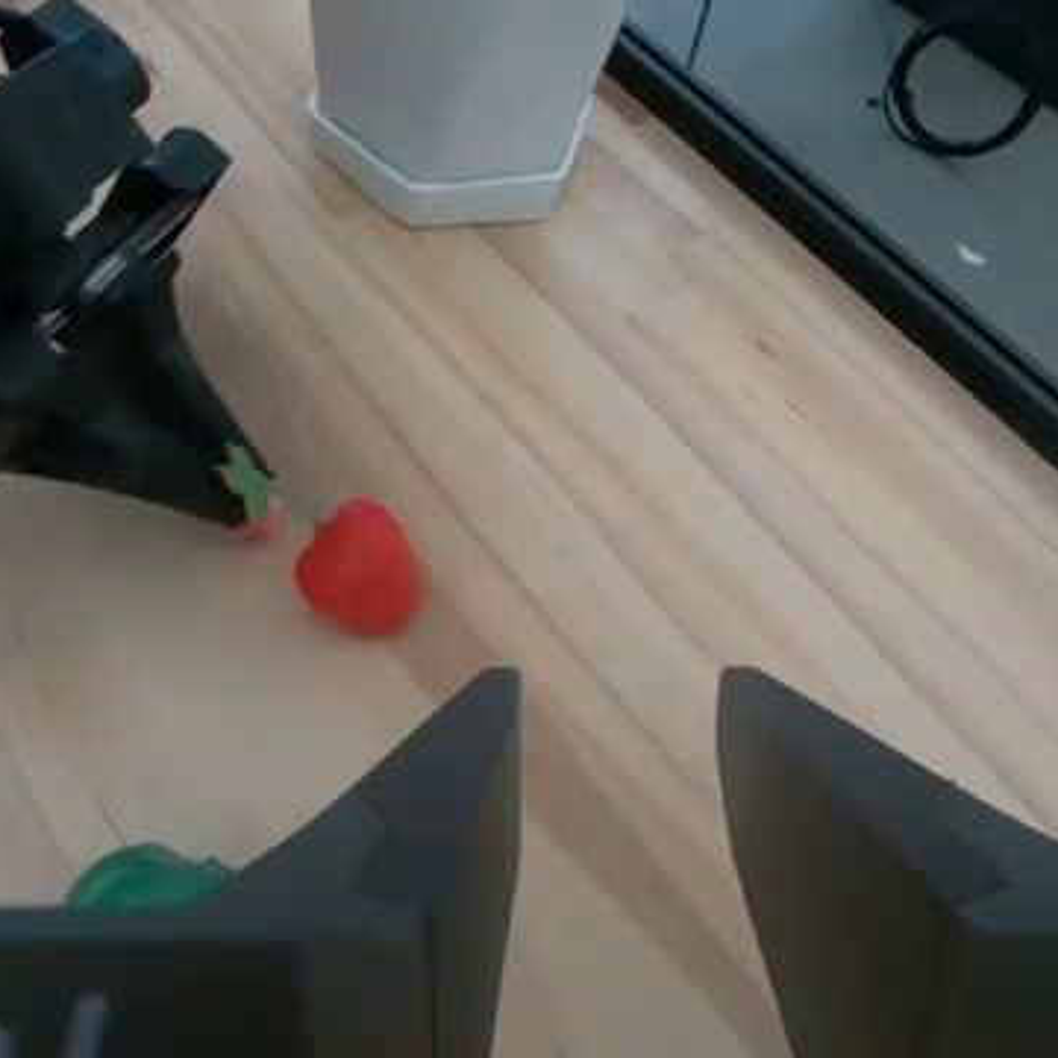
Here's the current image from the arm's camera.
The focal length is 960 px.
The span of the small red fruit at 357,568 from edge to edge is 4 cm.
